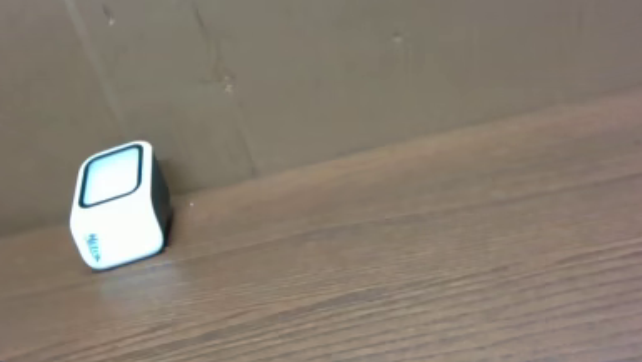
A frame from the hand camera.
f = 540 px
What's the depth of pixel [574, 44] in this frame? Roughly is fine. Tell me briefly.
The camera's distance to pixel [574, 44] comes out to 0.55 m.
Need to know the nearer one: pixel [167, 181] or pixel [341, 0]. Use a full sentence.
Between pixel [167, 181] and pixel [341, 0], the one that comes first in depth is pixel [341, 0].
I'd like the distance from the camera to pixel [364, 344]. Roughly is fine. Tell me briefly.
Pixel [364, 344] has a depth from the camera of 0.36 m.
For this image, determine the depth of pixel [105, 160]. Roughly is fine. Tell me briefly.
Pixel [105, 160] lies at roughly 0.58 m from the camera.
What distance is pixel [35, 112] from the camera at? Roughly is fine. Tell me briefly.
The distance from the camera to pixel [35, 112] is 0.64 m.
